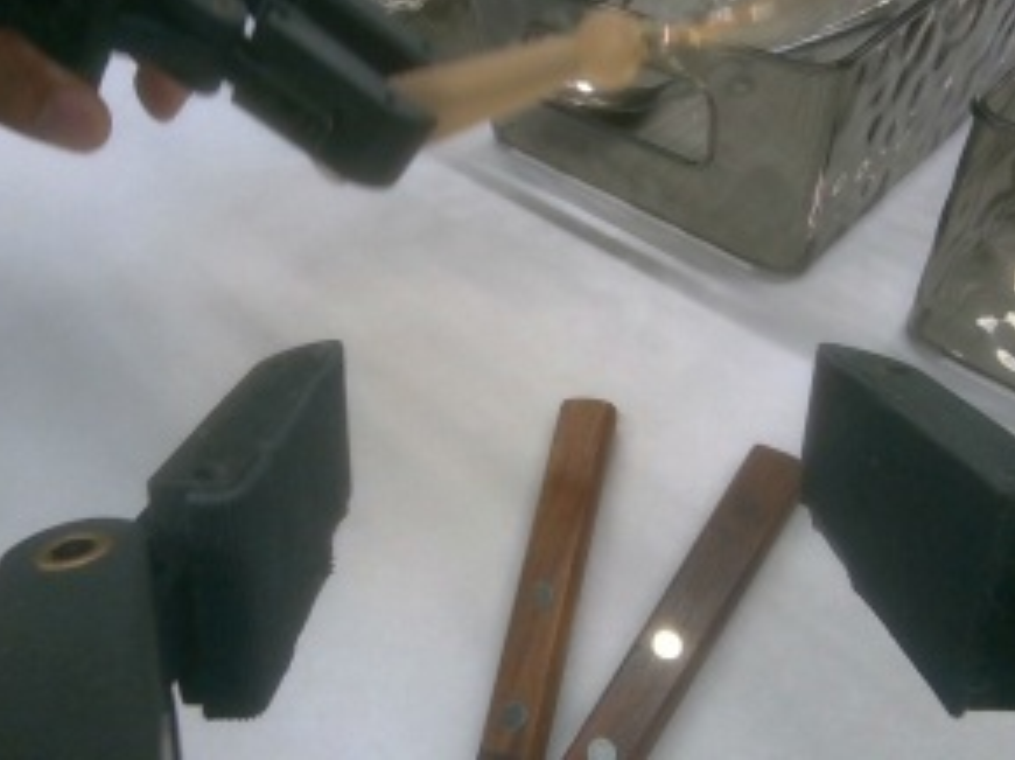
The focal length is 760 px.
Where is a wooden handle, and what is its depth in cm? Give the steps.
Location: (537, 646)
Edges: (519, 575), (580, 589)
Size in the image = sqrt((580 - 519)**2 + (589 - 575)**2) = 63 px
Actual size ~ 1.5 cm
Depth = focal length * actual size / size in the image = 760 * 1.5 / 63 = 18.1 cm
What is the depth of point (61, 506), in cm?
22.5
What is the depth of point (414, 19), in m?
0.333
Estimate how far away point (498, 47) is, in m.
0.288
